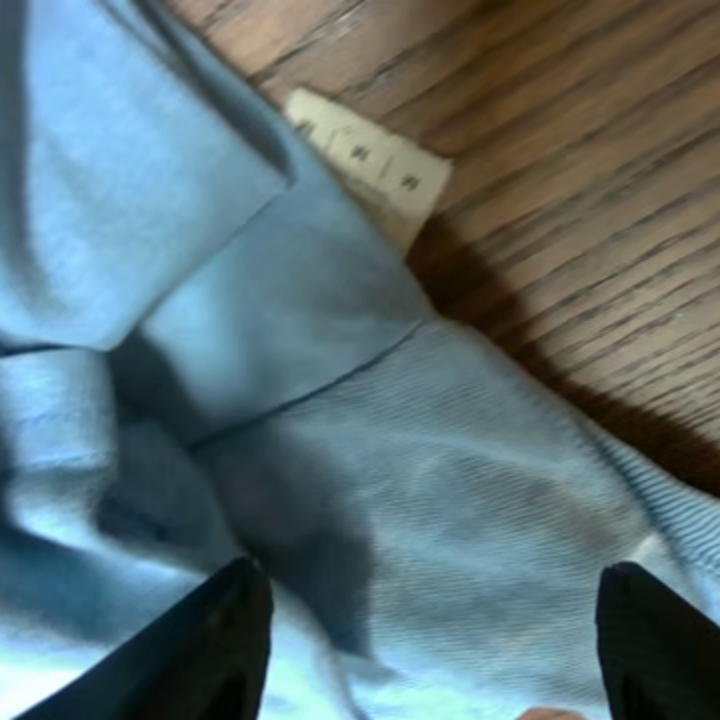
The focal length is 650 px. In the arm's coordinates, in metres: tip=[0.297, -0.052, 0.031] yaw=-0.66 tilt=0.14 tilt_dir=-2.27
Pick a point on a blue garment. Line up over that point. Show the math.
Blue garment: at (143, 379)
Where the gripper would land: (433, 466)
Gap right in the image: about -0.051 m
Gap up in the image: about 0.016 m
Image right, in the arm's axes = (cos(yaw), sin(yaw)) = (cos(-0.66), sin(-0.66)) = (0.790, -0.613)
Image up, in the arm's axes = (-sin(yaw), cos(yaw)) = (0.613, 0.790)
Move = gap right * image right + gap up * image up = -0.051 * (0.790, -0.613) + 0.016 * (0.613, 0.790) = (-0.030, 0.044) m
New position = tip + move = (0.297, -0.052) + (-0.030, 0.044) = (0.267, -0.008) m
Length of the move = sqrt((-0.030)^2 + 0.044^2) = 0.053 m
Lined up to begin with (within 0.02 m)? 0.053 >= 0.02, so no
